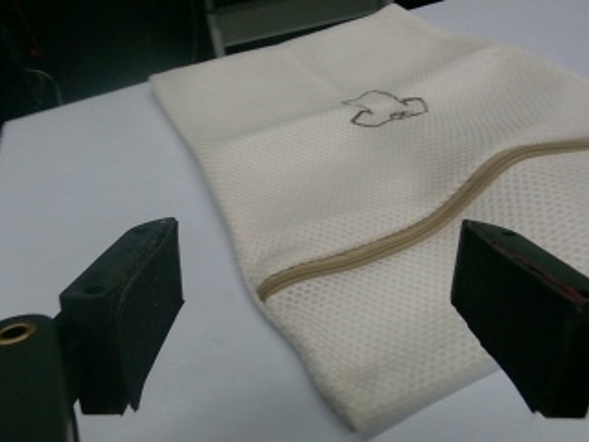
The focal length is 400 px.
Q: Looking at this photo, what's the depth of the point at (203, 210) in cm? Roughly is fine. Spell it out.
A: Twenty-six centimetres
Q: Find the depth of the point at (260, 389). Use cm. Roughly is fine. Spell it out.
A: Eighteen centimetres
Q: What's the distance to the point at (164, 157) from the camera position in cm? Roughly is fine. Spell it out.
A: Thirty-one centimetres
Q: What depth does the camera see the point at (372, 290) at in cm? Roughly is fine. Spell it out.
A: Twenty centimetres
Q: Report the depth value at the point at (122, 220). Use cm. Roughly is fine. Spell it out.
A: Twenty-six centimetres
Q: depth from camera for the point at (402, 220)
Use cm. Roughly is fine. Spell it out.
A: Twenty-four centimetres
